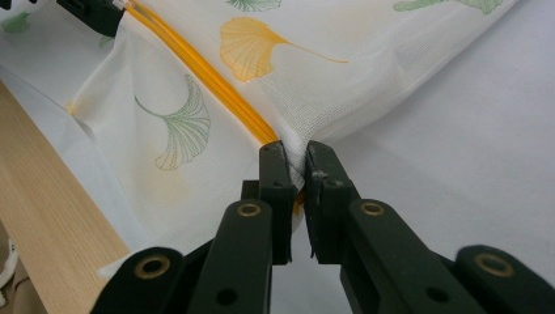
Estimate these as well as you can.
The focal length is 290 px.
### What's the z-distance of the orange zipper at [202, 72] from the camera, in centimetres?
Depth: 15 centimetres.

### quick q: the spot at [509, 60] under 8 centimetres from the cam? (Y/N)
N

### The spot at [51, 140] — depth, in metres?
Looks like 0.23 metres.

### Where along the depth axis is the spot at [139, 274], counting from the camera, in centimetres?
Maybe 5 centimetres.

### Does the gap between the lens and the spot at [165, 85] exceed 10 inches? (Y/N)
N

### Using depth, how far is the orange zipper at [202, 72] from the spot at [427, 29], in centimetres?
About 13 centimetres, straight-line.

